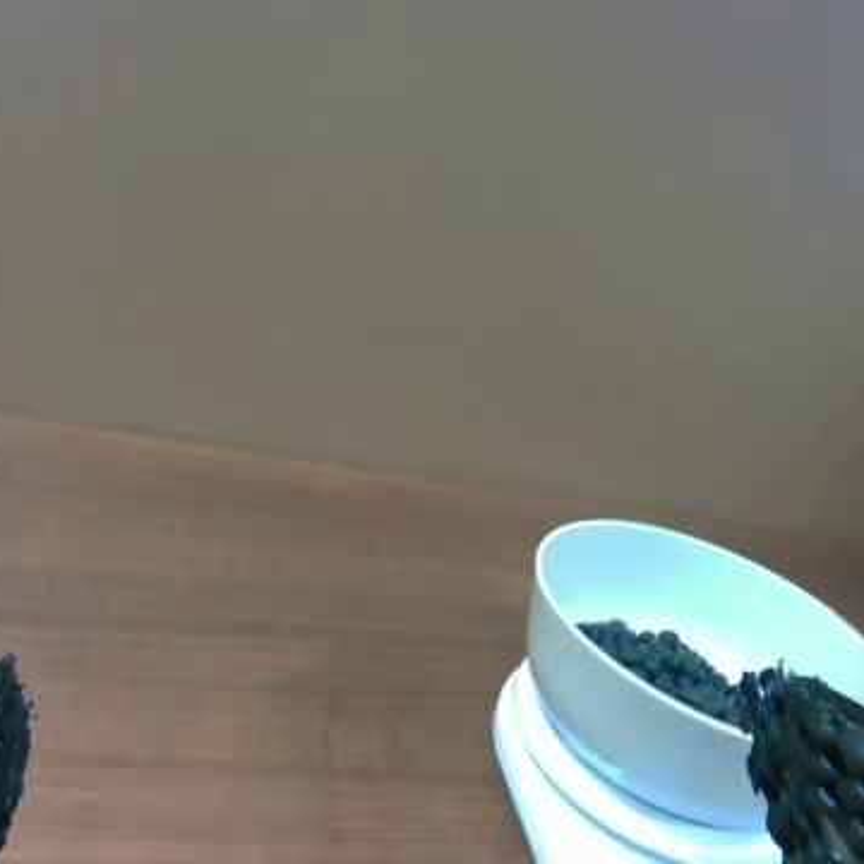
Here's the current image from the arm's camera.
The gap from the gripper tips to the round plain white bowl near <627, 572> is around 35.3 cm.
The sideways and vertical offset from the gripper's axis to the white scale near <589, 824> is 7.7 cm right and 21.9 cm down.
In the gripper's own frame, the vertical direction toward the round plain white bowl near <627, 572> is down.
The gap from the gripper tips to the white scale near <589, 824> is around 27.6 cm.
